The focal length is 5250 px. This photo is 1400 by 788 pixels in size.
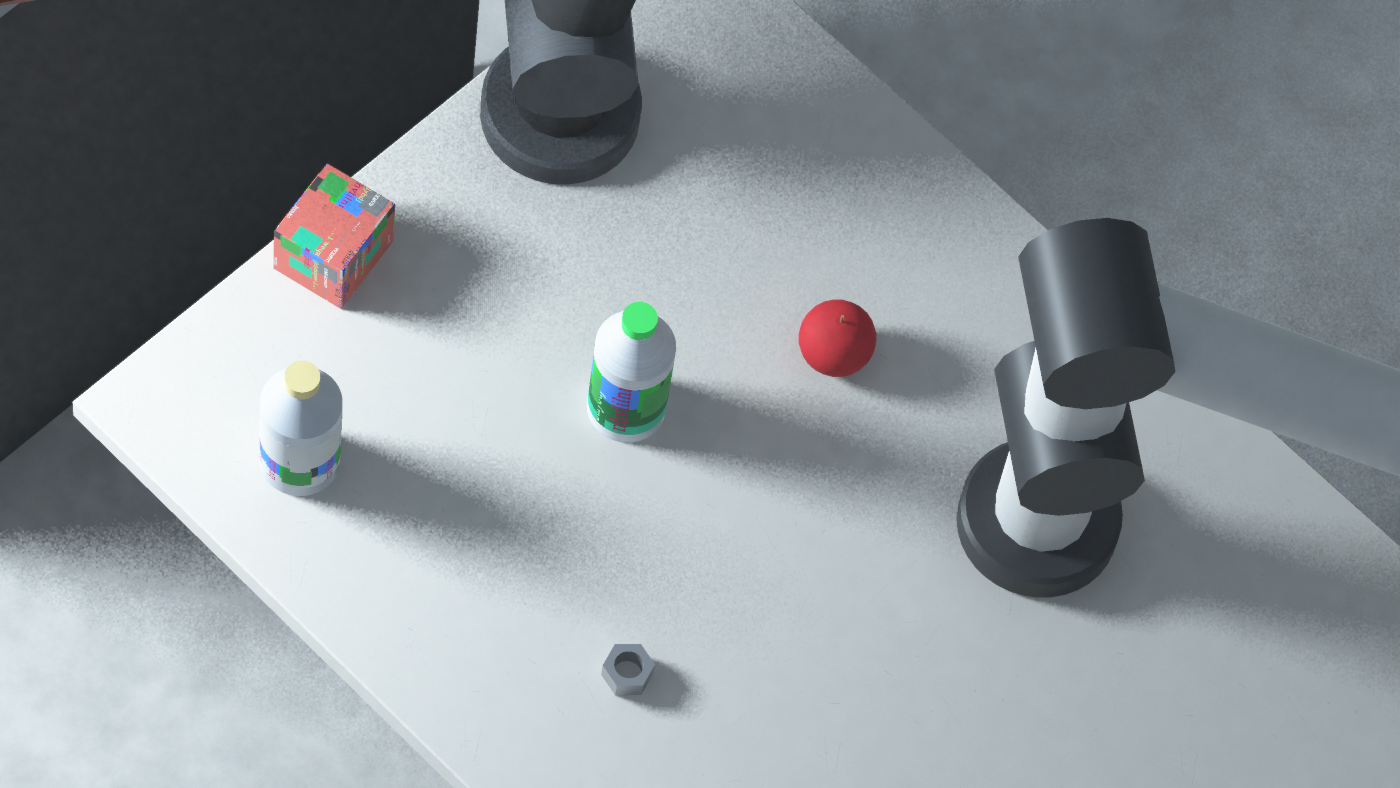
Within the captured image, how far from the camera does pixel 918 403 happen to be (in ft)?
15.066

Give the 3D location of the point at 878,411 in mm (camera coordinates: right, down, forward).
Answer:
(156, 15, 4585)

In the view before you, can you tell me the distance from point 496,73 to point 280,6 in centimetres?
36.2

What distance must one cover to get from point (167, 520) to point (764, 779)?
99.9 centimetres

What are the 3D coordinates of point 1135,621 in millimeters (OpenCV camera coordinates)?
(374, 195, 4514)

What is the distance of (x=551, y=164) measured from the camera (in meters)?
4.632

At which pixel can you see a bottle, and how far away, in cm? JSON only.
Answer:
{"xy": [300, 429], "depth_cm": 440.1}

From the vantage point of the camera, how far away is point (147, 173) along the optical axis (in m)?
4.990

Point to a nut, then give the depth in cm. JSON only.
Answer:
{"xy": [633, 656], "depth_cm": 444.7}

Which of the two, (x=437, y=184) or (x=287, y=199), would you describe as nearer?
(x=437, y=184)

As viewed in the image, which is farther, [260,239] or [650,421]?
[260,239]

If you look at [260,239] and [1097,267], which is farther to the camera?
[260,239]

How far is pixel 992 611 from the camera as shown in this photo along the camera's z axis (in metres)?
4.507

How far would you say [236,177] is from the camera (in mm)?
5162

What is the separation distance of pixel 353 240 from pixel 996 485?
59.4cm

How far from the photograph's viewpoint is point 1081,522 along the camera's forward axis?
14.673 ft

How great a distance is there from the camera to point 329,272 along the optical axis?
4541mm

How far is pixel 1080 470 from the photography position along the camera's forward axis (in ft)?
14.168

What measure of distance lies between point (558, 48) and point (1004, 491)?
536 mm
